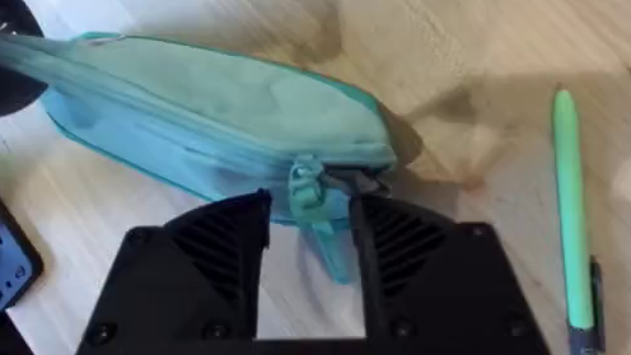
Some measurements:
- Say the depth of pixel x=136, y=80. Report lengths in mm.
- 214 mm
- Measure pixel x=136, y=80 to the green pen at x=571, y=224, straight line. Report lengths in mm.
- 217 mm
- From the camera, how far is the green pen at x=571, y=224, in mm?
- 227 mm
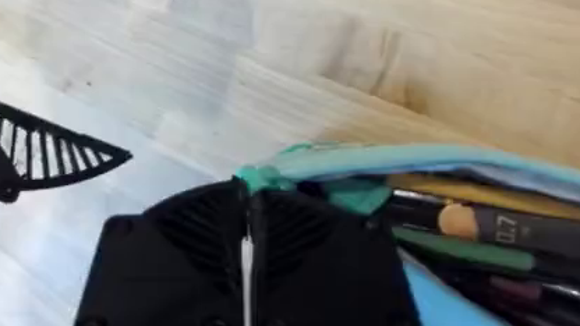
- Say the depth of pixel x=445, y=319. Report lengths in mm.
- 236 mm
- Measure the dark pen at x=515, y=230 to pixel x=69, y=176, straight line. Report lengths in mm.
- 229 mm
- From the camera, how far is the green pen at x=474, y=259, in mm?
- 278 mm
